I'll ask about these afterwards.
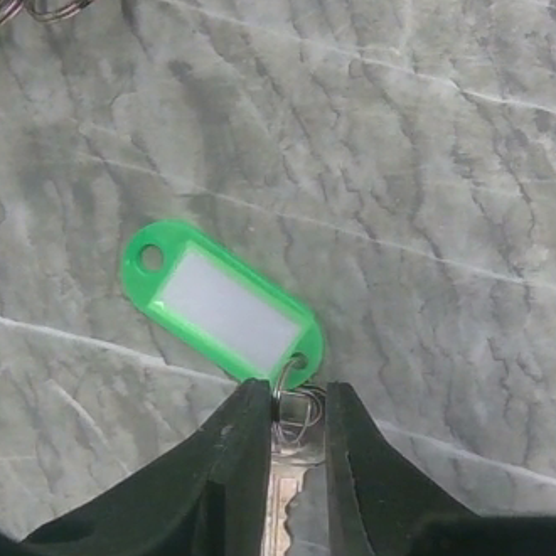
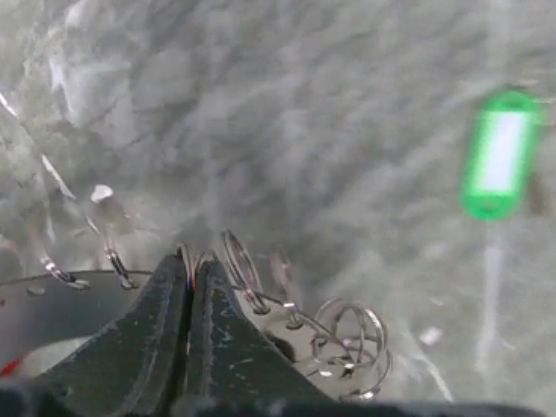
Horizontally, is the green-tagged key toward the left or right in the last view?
right
